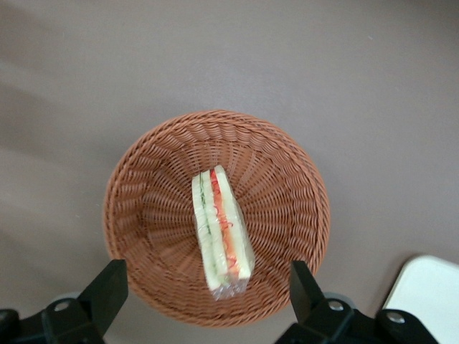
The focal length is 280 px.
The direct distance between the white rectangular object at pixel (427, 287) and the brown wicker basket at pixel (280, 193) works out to 28.0 cm.
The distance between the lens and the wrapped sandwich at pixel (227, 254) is 30.1 cm.
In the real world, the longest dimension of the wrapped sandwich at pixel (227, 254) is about 15.4 cm.
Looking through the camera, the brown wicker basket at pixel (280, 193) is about 39.2 cm away.
